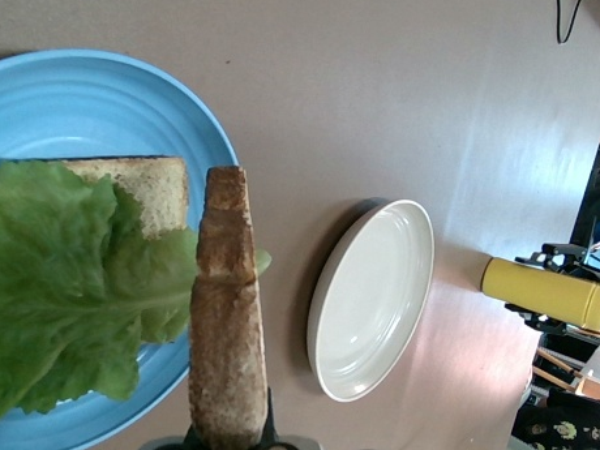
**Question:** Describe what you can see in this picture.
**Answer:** A gripper holds a slice of bread beside a blue plate that has another slice of bread and a green lettuce leaf on it. An empty off-white dish sits nearby on a plain tabletop. At the right edge there is a yellow object by some black mechanical parts, with clutter beyond the table.

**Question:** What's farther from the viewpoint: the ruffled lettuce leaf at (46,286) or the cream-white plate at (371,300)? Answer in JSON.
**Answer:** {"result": "cream-white plate"}

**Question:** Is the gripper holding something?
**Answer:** Yes, it is.

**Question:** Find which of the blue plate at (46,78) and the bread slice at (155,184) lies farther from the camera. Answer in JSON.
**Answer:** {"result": "bread slice"}

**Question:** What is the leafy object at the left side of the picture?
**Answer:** It is a green lettuce leaf.

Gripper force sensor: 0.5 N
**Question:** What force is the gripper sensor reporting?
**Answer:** 0.5 N

